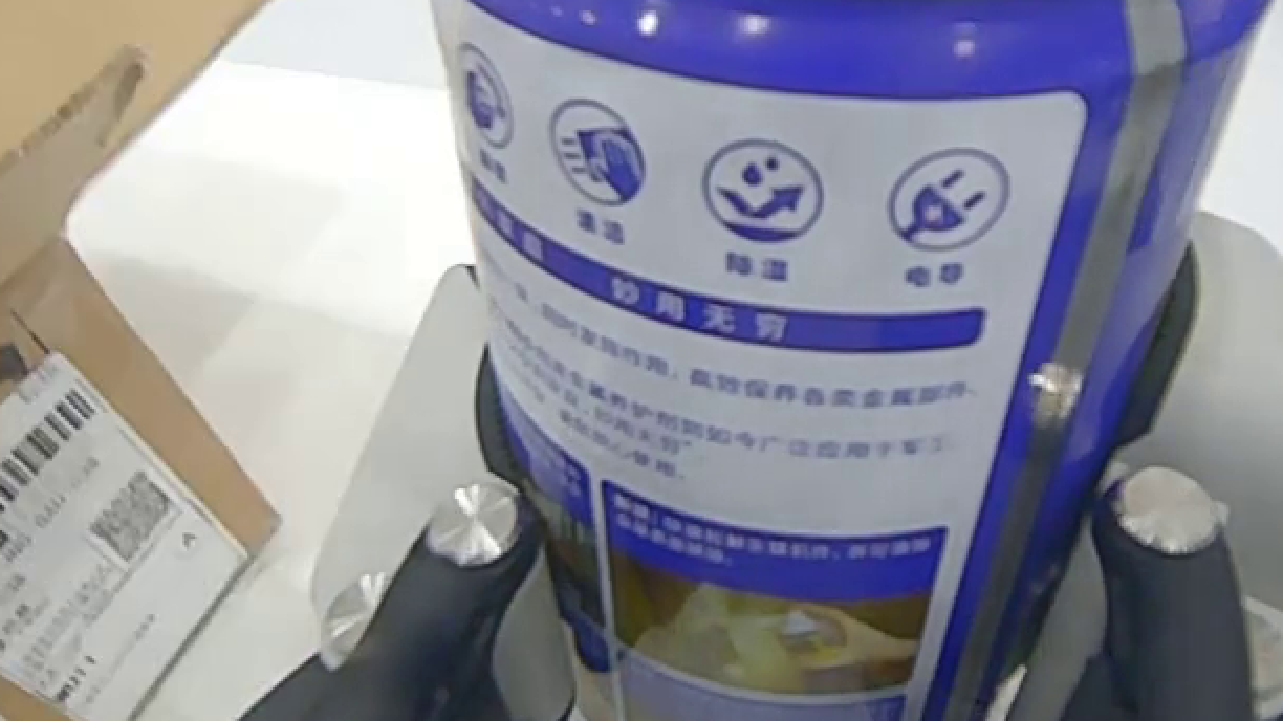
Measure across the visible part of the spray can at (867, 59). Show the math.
True size ≈ 5.3 cm
Edge pixels: (451, 76), (1247, 45)
Apparent size = √((1247 − 451)² + (76 − 45)²) = 797 px
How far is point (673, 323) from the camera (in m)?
0.07
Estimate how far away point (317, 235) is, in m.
0.52
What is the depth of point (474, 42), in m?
0.07
